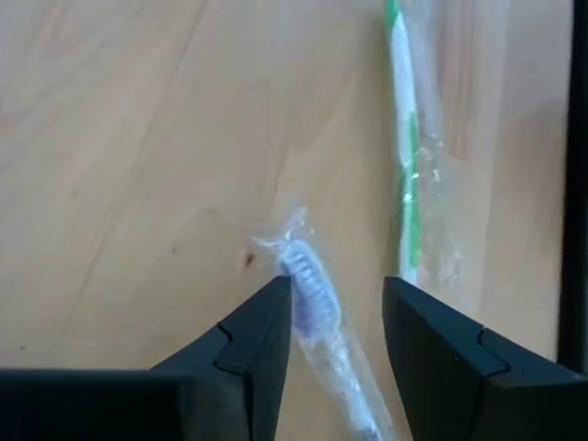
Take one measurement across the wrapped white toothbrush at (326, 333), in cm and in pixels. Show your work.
Physical size ≈ 1.8 cm
Edges: (300, 344), (347, 325)
Size in the image = √((347 - 300)² + (344 - 325)²) = 51 px
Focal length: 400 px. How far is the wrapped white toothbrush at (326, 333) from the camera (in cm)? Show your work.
Distance from the camera = focal length × physical size / size in the image = 400 × 1.8 / 51 = 14.1 cm
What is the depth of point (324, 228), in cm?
14.6
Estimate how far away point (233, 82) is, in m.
0.15
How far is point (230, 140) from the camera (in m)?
0.14
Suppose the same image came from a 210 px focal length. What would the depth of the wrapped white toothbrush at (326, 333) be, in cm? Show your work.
Distance from the camera = focal length × physical size / size in the image = 210 × 1.8 / 51 = 7.4 cm
